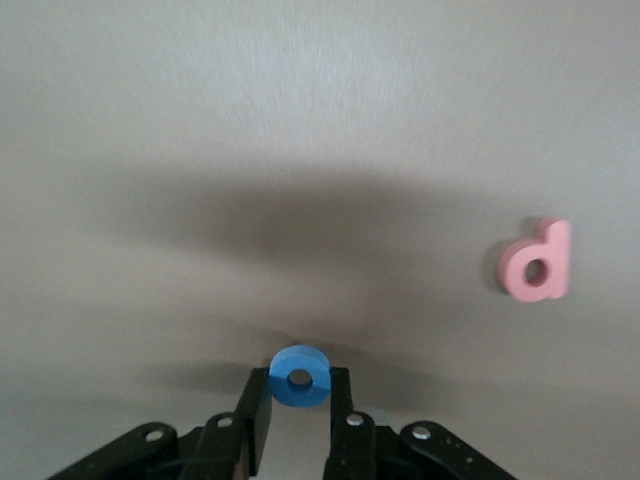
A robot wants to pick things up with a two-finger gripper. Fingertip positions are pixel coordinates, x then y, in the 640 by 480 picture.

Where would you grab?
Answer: [[474, 261], [587, 256]]

